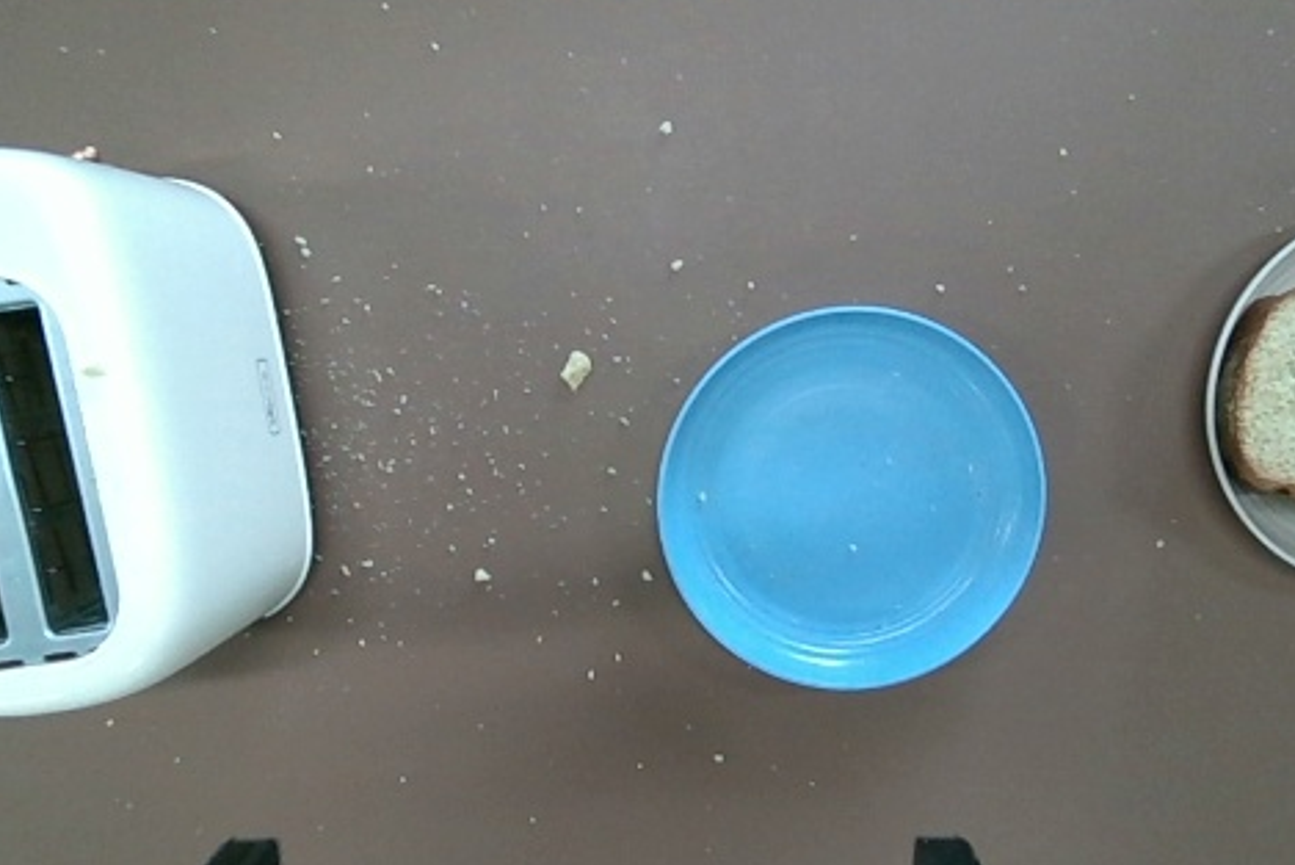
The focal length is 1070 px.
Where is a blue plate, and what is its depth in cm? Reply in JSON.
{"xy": [854, 471], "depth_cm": 56.3}
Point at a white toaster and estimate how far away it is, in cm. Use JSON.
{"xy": [42, 355], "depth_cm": 42.8}
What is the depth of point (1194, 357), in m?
0.561
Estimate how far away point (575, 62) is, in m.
0.543
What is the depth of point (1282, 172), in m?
0.548
